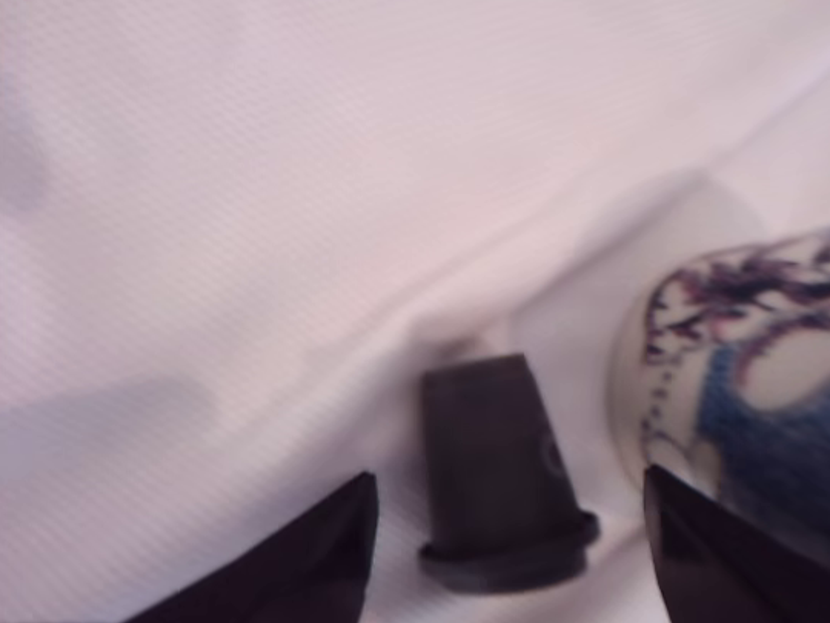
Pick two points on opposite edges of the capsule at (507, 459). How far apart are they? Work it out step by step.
Physical span ≈ 4.7 cm
Endpoints: (507, 356), (507, 593)
Apparent span = 593 - 356 = 237 px
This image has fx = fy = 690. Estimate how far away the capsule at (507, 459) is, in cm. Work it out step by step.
Distance from the camera = focal length × physical span / apparent span = 690 × 4.7 / 237 = 13.7 cm
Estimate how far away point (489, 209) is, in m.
0.163
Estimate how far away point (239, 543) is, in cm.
14.4
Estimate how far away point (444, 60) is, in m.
0.158
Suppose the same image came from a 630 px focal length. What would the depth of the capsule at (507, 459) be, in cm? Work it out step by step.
Distance from the camera = focal length × physical span / apparent span = 630 × 4.7 / 237 = 12.5 cm
